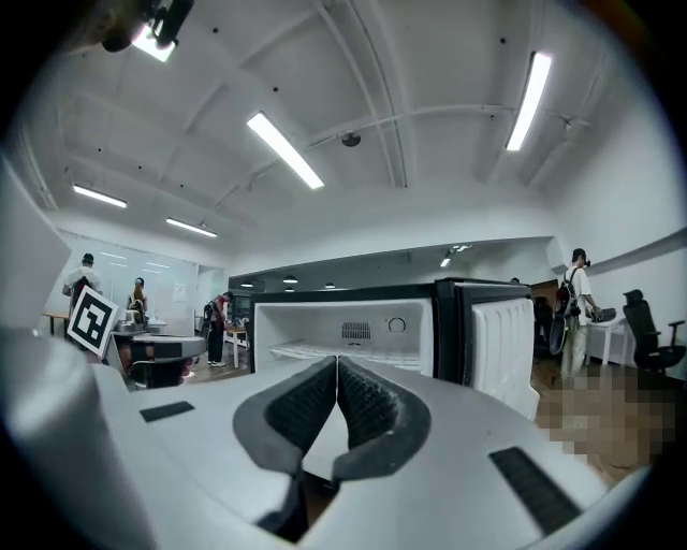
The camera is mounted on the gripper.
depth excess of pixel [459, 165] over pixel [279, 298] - 176 cm
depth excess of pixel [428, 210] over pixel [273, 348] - 210 cm
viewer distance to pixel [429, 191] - 249 cm
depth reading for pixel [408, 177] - 245 cm
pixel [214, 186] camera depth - 274 cm
